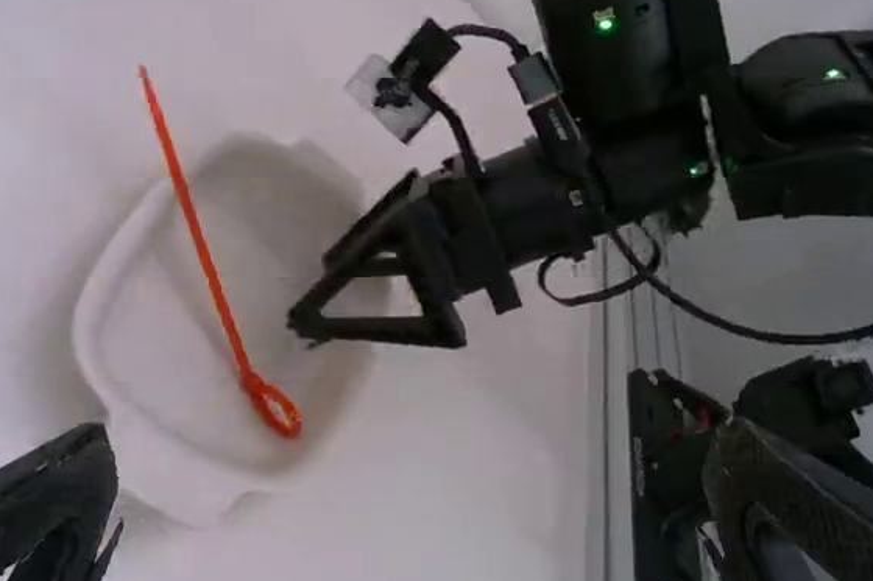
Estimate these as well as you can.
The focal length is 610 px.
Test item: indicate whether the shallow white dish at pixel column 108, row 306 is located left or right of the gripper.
left
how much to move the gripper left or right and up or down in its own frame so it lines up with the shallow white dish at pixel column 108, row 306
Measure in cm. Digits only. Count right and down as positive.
(-14.2, 8.4)
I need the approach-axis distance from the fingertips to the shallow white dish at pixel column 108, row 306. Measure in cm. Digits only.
17.1
